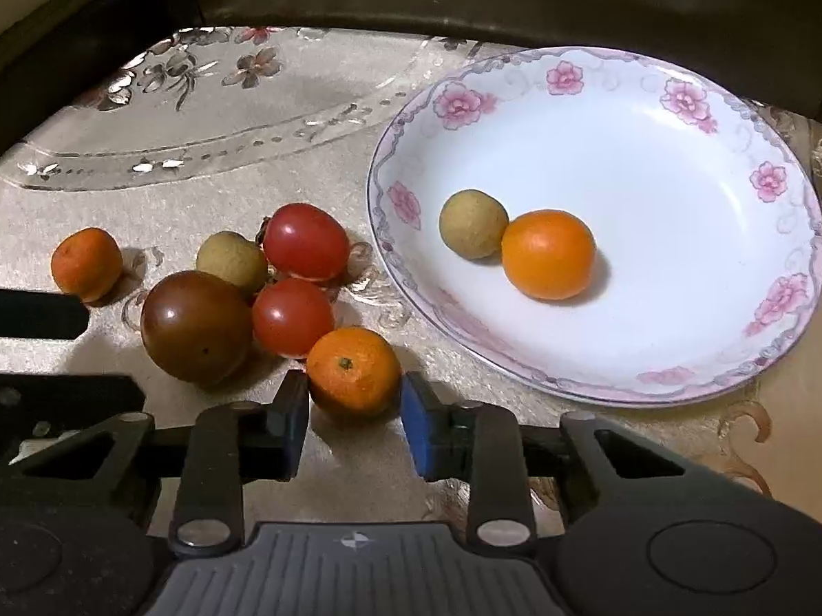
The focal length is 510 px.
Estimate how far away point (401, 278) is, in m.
0.159
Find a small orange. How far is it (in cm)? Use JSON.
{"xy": [549, 255], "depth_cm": 15.8}
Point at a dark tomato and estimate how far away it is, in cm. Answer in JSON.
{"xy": [195, 327], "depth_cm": 16.5}
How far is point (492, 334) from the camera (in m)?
0.157
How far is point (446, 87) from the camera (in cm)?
22.3
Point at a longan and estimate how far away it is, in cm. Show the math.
Pixel: (473, 224)
Edges: (463, 258), (481, 192)
Size in pixels = sqrt((481 - 463)^2 + (258 - 192)^2) = 68 px
True size: about 2.5 cm
Distance from the camera = focal length * true size / size in pixels = 510 * 2.5 / 68 = 18.8 cm
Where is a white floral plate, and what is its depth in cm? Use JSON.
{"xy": [700, 146], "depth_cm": 19.1}
